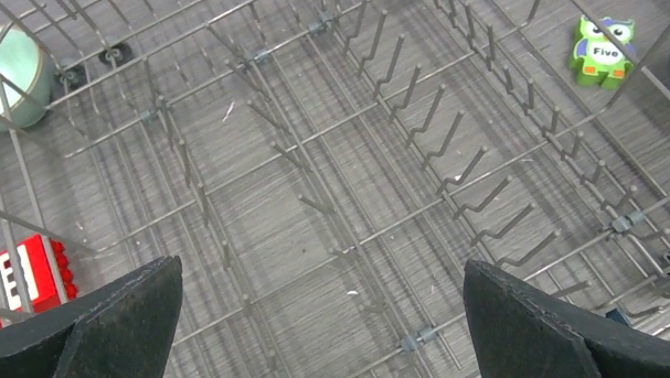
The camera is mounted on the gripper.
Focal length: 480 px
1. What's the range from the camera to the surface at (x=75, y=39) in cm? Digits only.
55.6
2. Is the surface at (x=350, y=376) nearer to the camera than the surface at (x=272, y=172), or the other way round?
surface at (x=350, y=376)
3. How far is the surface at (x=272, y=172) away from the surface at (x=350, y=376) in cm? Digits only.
20.2
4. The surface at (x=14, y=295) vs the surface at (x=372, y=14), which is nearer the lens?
surface at (x=14, y=295)
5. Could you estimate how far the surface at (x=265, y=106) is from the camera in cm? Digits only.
49.5
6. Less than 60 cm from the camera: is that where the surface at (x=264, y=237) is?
Yes.
